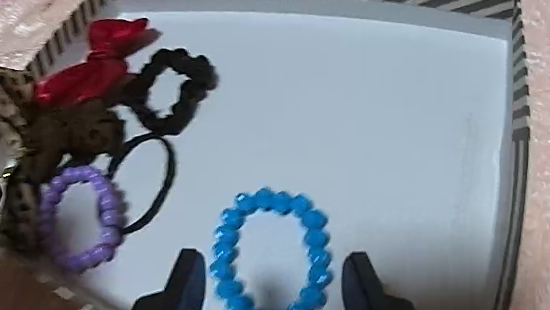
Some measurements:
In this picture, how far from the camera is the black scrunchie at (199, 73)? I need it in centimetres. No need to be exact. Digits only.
25
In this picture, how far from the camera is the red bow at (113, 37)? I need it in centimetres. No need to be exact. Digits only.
29
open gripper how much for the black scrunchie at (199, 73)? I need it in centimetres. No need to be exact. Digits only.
6
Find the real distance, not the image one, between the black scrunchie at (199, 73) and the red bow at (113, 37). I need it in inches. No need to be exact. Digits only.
4
